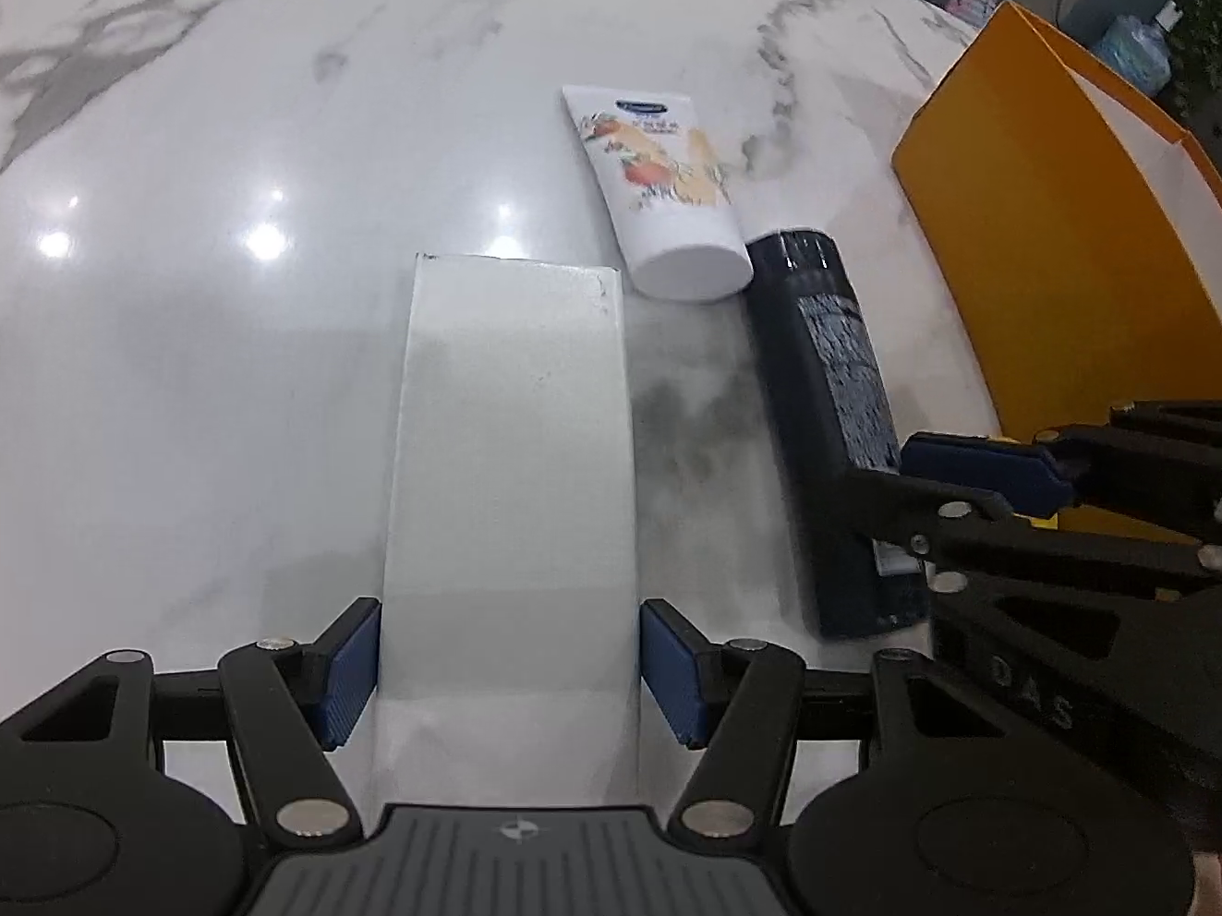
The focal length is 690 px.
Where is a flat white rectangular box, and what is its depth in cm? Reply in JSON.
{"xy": [514, 439], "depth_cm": 15.9}
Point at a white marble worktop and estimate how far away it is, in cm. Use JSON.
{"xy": [165, 138], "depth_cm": 22.2}
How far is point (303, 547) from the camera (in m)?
0.18
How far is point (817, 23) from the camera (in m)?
0.35
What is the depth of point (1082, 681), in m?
0.07
